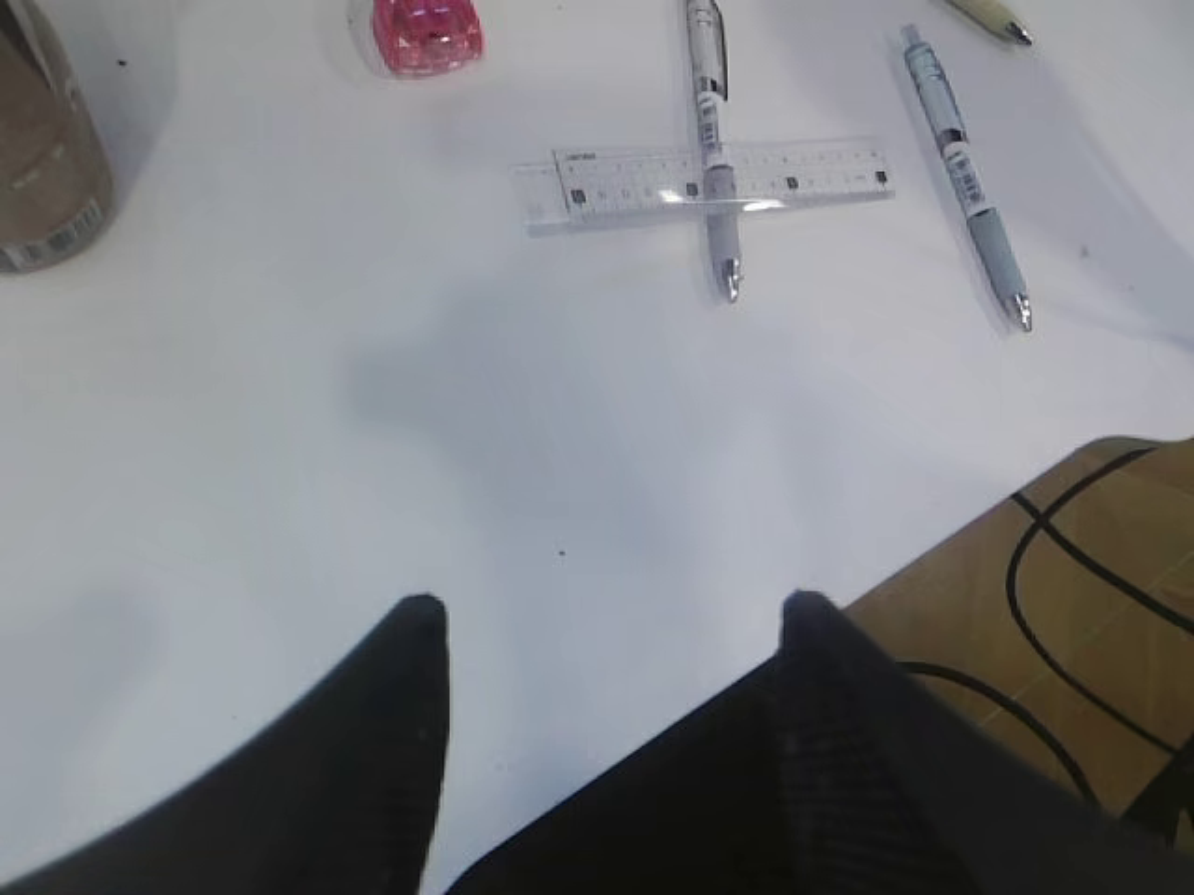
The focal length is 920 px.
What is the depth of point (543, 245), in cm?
34.8
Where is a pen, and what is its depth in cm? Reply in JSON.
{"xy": [708, 129], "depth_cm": 37.3}
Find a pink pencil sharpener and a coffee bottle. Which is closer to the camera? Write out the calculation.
Pink pencil sharpener: at (424, 32), depth: about 34.2 cm
Coffee bottle: at (43, 150), depth: about 24.5 cm
Compare the depths: 24.5 < 34.2
Answer: coffee bottle
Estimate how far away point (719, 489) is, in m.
0.344
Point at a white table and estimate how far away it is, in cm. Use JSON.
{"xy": [374, 468], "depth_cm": 30.9}
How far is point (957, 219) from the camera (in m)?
0.410
